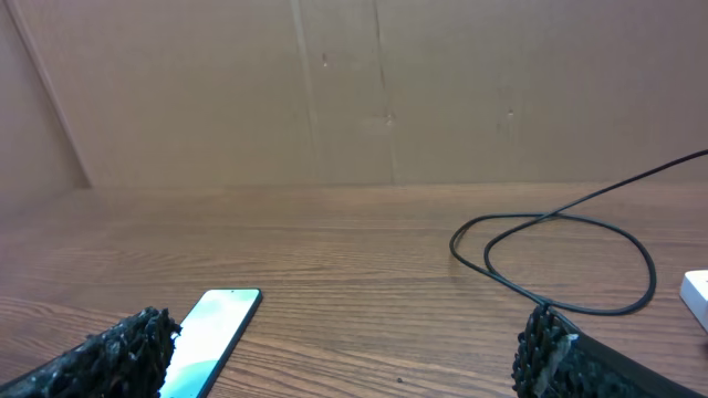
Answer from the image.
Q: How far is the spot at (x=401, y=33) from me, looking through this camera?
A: approximately 55.6 cm
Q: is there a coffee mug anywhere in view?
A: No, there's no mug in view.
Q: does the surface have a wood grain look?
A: Yes, it has a brown wood grain pattern.
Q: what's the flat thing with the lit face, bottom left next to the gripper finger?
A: a smartphone
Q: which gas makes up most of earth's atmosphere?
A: nitrogen
